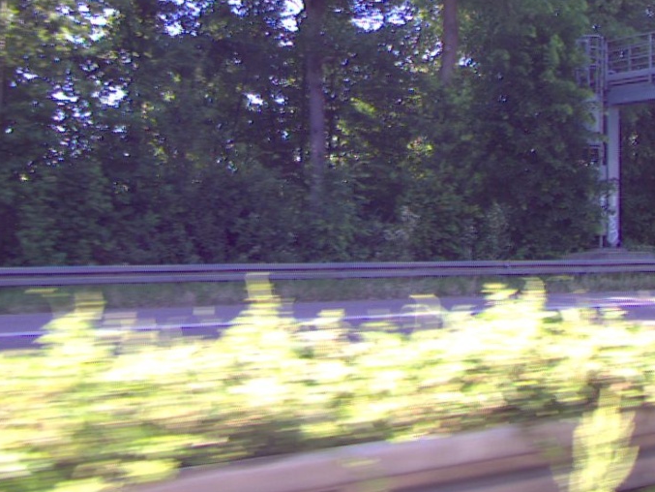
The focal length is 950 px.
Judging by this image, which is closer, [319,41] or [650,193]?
[319,41]

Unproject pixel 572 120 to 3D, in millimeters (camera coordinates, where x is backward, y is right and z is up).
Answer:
(-29000, 7089, 3568)

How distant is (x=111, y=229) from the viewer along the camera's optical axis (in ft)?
68.4

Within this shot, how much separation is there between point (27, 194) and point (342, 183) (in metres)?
10.9

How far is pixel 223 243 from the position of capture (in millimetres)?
22494

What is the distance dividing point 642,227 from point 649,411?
30132 millimetres

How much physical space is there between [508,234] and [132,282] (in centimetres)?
1438

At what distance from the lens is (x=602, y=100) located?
96.7 ft

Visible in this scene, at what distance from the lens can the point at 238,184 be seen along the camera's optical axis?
22665 millimetres

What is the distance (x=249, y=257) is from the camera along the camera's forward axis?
76.1 ft

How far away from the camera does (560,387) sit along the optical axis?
11.8ft

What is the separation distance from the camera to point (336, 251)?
78.4ft

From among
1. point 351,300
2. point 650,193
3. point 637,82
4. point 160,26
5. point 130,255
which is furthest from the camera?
point 650,193

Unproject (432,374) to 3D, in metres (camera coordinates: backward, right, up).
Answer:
(-3.39, 0.35, -0.42)

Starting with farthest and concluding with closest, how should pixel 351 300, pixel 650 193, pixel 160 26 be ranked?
pixel 650 193 → pixel 160 26 → pixel 351 300

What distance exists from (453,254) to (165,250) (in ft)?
28.4

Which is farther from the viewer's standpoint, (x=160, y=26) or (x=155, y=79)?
(x=155, y=79)

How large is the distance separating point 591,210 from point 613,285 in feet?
15.6

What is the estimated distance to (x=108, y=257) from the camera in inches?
805

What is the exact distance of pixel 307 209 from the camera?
79.6ft

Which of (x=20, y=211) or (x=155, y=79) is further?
(x=155, y=79)

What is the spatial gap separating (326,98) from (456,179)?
173 inches

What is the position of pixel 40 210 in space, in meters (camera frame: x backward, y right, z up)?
(-19.16, -5.96, 0.70)
